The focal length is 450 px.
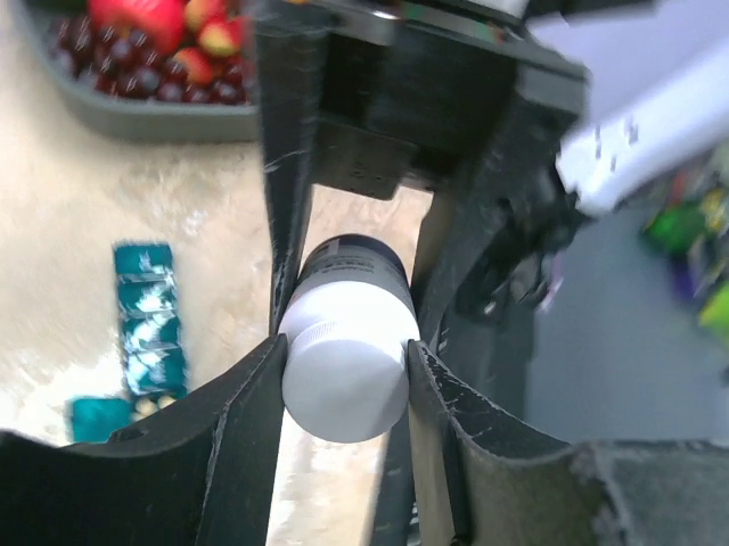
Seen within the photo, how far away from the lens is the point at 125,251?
33.0 centimetres

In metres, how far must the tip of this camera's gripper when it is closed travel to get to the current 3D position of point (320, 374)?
0.02

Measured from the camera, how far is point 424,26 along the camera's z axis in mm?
123

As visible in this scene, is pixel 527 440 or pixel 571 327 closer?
pixel 527 440

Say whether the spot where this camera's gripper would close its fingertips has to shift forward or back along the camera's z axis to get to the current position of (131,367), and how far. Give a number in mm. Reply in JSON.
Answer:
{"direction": "forward", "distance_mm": 151}

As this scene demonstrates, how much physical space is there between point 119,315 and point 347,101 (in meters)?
0.24

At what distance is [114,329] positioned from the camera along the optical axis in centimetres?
32.5

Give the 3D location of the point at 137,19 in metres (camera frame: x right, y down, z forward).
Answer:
(-0.205, -0.225, 0.384)

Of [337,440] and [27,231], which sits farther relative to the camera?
[27,231]

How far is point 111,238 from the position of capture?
0.35 meters

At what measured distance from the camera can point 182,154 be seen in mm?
415

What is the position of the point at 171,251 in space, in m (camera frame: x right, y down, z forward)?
(-0.168, -0.021, 0.370)

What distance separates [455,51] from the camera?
0.13m

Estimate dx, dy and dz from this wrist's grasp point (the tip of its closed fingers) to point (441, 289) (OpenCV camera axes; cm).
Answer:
(3.4, -2.0, 2.0)

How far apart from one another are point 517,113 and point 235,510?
0.12 metres

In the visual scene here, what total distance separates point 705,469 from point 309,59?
0.12m

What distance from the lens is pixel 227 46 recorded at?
0.42 metres

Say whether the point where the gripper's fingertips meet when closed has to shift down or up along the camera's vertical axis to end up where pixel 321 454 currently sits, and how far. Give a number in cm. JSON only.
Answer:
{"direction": "down", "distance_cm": 11.9}

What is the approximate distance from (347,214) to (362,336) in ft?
1.19

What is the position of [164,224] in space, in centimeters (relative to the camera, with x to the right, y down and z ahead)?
(-17.7, -4.4, 37.7)

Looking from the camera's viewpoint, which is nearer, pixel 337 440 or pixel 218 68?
pixel 337 440

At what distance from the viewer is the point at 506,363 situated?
48.3 cm

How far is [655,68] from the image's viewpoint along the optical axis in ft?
1.96

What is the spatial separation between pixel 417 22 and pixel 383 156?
0.06m

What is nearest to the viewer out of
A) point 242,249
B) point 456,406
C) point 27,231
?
point 456,406

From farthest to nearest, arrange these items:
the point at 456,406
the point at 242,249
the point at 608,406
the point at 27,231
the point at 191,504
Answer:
the point at 608,406
the point at 242,249
the point at 27,231
the point at 456,406
the point at 191,504

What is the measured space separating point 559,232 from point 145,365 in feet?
1.24
